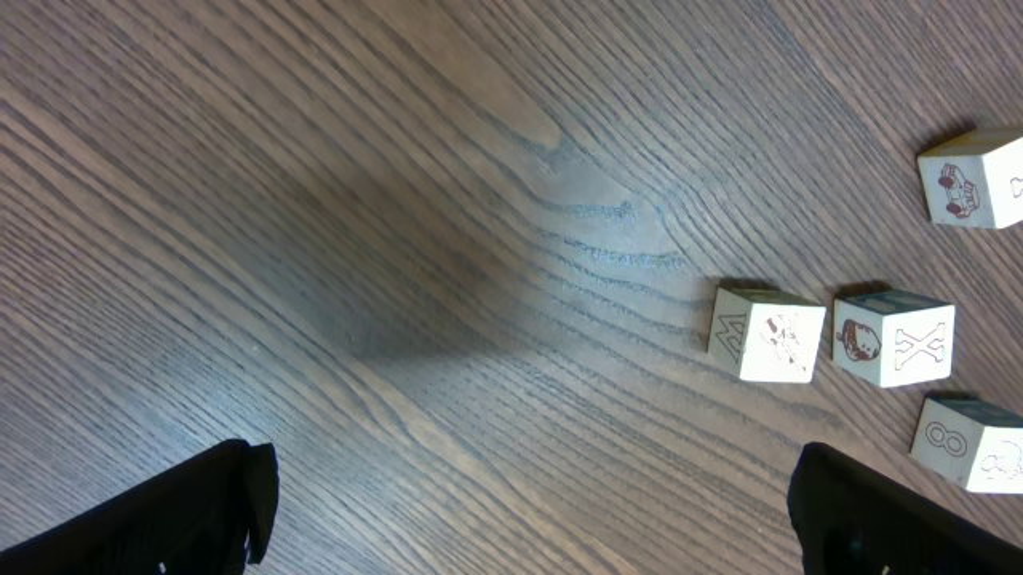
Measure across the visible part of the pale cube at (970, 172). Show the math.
True size ≈ 3.9 cm
Edges: (970, 133), (970, 226)
Apparent size = 226 - 133 = 93 px
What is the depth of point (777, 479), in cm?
24.7
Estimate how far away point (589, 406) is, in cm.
22.9
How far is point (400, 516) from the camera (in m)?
0.232
